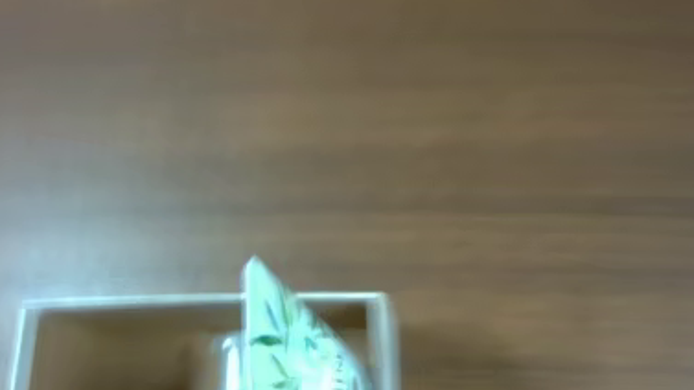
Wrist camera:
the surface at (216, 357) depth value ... 38 centimeters.
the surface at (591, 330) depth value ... 36 centimeters.
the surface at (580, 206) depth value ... 39 centimeters.
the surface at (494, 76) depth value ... 43 centimeters.
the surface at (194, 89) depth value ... 46 centimeters.
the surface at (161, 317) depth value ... 33 centimeters.
